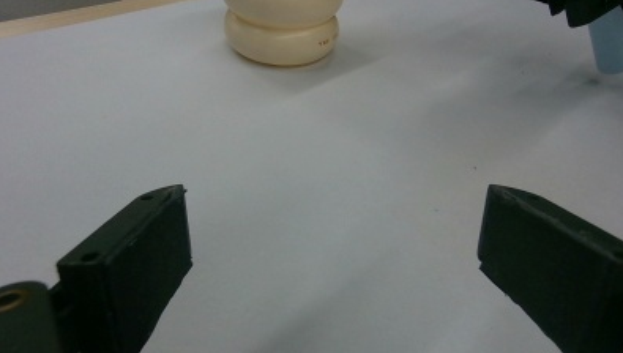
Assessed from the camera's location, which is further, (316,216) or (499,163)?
(499,163)

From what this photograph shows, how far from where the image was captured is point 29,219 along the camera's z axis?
0.543 feet

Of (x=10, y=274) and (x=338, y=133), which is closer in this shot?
(x=10, y=274)

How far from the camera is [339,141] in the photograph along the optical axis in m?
0.233

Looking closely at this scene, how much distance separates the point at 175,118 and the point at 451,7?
0.392m

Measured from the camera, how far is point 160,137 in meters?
0.218

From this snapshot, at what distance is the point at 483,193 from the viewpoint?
210 millimetres

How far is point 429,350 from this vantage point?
14.1cm

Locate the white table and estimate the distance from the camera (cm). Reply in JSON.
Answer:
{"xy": [328, 145], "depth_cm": 22.9}

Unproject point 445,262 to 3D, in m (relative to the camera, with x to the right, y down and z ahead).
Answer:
(0.068, 0.043, 0.173)

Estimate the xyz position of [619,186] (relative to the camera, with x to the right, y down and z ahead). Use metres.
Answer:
(0.201, 0.007, 0.225)

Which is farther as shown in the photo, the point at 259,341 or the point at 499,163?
the point at 499,163

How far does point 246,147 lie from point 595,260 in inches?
7.27

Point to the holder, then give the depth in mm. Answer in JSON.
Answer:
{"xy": [283, 27], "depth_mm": 268}

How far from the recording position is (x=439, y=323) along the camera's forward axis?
5.89 inches

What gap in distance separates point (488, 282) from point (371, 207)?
68mm

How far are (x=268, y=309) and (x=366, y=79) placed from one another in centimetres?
21.4

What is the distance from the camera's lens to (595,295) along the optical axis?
0.065 metres

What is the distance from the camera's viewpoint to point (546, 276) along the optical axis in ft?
0.249
